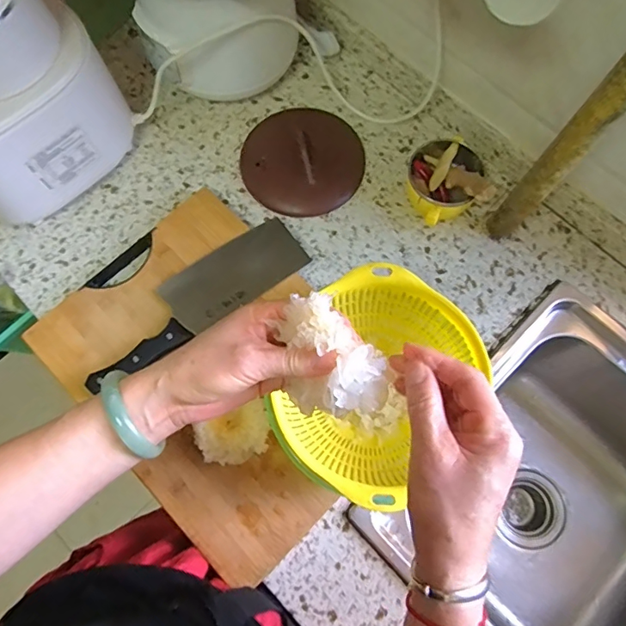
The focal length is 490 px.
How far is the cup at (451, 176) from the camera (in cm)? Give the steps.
Opposite edges: (408, 198), (481, 160)
True span ≈ 10.8 cm
Span in the image = √((481 − 408)² + (198 − 160)²) = 82 px
Distance = focal length × true span / span in the image = 490 × 10.8 / 82 = 64.5 cm
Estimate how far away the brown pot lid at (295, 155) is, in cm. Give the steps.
Opposite edges: (239, 162), (365, 162)
True span ≈ 17.2 cm
Span in the image = 365 − 239 = 126 px
Distance = focal length × true span / span in the image = 490 × 17.2 / 126 = 66.9 cm
